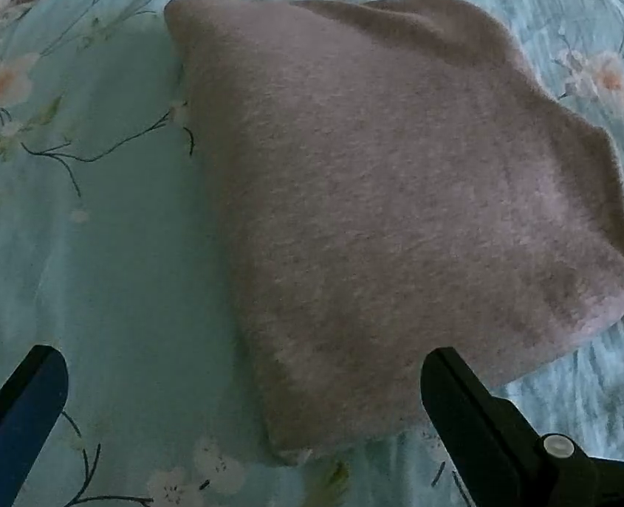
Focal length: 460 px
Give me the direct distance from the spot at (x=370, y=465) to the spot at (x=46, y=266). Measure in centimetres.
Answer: It comes to 20.2 cm.
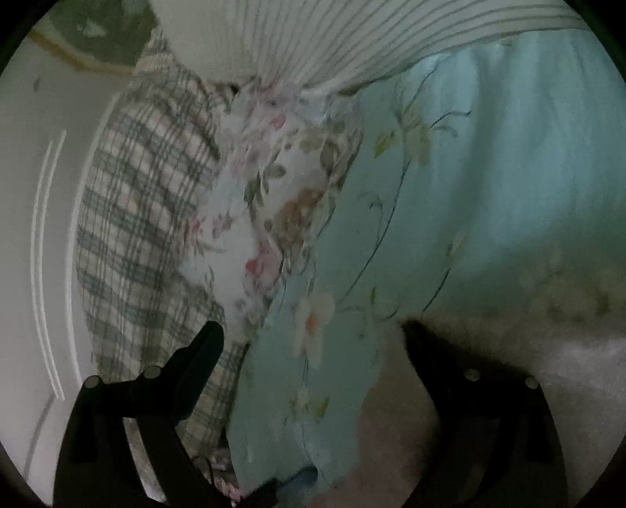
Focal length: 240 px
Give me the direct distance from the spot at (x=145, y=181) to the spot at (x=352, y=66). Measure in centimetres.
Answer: It comes to 41.8 cm.
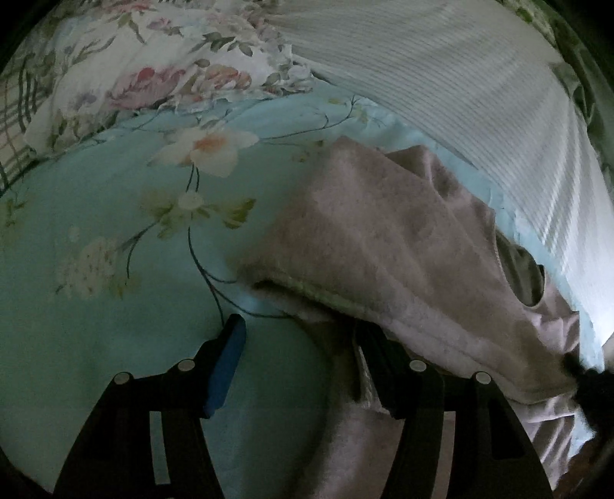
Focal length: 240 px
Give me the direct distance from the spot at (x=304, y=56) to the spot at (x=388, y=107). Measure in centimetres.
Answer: It comes to 18.7 cm.
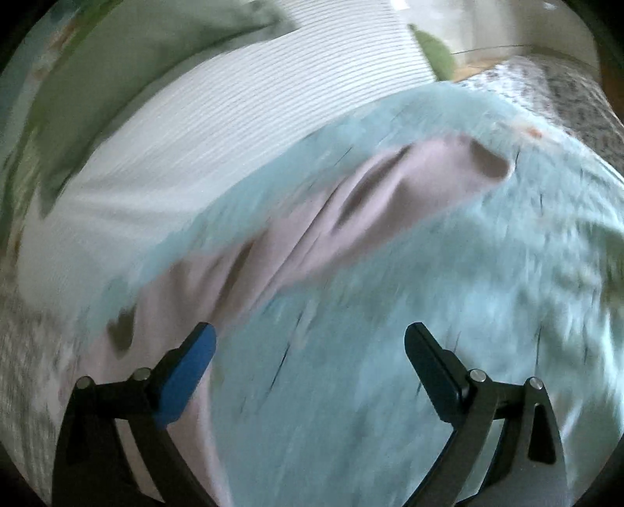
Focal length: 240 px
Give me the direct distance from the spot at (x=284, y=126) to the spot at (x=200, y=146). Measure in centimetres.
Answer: It comes to 18.5 cm.
